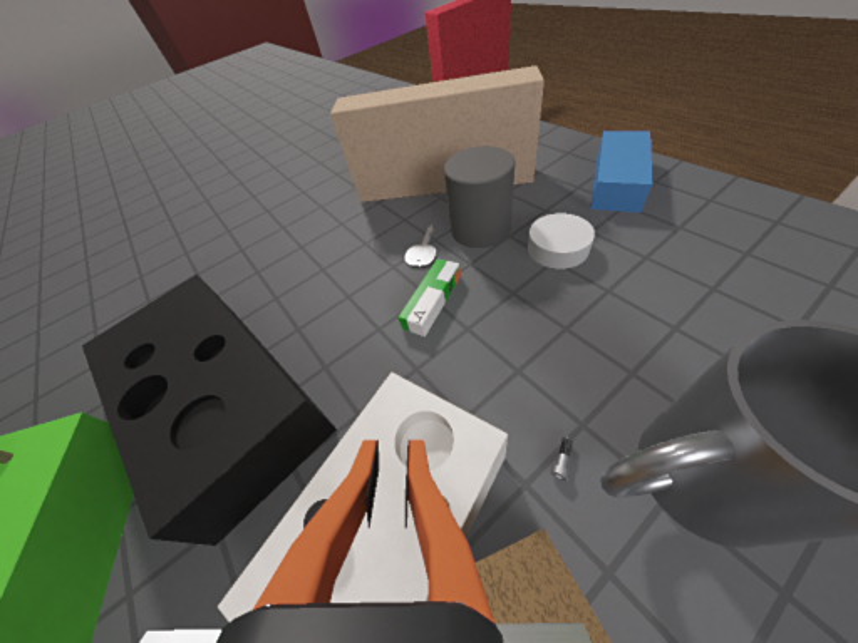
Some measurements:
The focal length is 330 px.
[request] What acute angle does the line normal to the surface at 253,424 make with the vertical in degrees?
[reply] 0
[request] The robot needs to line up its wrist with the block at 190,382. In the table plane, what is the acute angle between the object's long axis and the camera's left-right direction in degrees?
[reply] 44
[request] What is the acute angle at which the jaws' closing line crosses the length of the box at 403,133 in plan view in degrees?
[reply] 3
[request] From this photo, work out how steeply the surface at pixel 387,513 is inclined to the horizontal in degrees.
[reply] 0
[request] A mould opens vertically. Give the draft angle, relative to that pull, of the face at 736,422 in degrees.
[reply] 1
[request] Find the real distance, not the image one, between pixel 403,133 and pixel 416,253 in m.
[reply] 0.122
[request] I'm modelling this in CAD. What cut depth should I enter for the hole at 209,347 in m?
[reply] 0.014
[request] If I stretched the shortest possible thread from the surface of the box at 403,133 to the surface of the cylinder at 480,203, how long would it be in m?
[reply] 0.042
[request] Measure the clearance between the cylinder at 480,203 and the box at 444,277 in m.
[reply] 0.037
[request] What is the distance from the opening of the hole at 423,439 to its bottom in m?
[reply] 0.014
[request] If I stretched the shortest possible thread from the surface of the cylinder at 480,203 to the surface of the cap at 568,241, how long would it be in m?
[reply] 0.021
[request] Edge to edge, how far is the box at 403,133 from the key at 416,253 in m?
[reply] 0.060
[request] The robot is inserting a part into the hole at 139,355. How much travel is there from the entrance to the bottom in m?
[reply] 0.009
